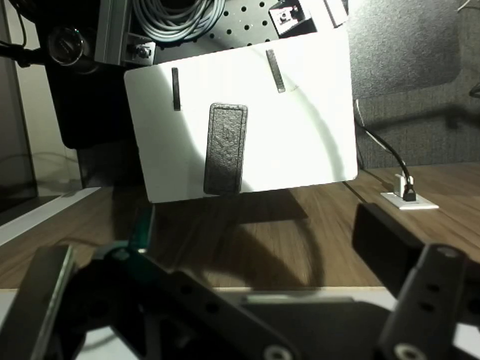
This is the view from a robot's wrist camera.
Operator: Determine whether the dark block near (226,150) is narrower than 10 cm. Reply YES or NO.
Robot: YES
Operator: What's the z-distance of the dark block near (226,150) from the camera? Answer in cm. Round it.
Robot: 51 cm
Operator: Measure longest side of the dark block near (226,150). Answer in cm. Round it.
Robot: 13 cm
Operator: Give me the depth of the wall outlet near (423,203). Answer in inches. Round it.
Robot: 36 in
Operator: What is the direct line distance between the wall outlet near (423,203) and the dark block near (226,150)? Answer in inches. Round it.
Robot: 27 in
